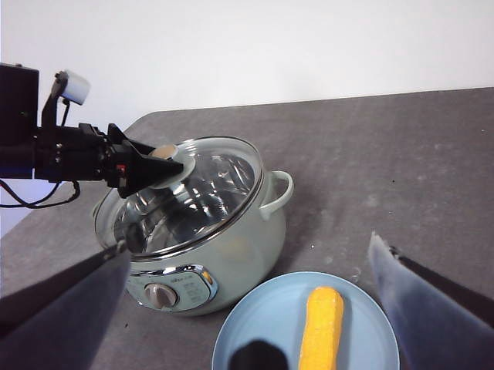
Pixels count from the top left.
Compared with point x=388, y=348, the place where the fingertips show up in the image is higher.
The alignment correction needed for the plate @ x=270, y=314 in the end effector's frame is 2.2 cm right and 23.7 cm down.
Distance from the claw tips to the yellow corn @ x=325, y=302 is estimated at 28.8 cm.
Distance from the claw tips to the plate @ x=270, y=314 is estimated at 33.2 cm.
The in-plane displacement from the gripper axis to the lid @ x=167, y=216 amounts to 13.1 cm left and 16.8 cm down.
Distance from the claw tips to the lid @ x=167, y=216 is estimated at 42.3 cm.
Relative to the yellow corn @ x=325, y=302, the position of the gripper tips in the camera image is higher.
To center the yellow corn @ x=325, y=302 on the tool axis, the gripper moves 8.1 cm right and 19.2 cm down.
